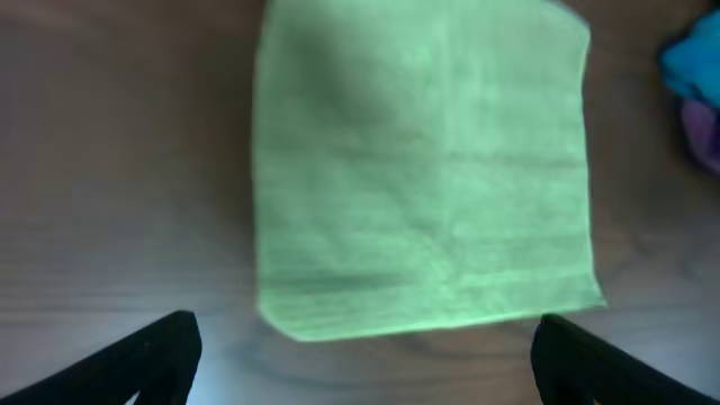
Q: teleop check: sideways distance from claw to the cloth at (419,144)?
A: Right 46 mm
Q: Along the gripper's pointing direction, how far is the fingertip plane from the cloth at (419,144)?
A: 216 mm
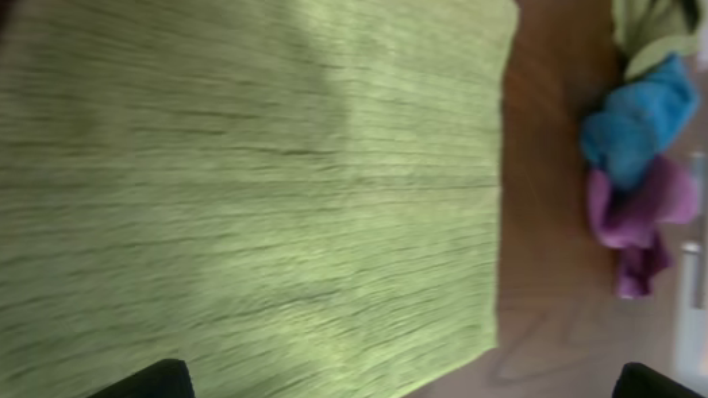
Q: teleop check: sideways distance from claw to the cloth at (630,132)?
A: Right 236 mm
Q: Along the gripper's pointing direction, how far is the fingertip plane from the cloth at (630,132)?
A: 371 mm
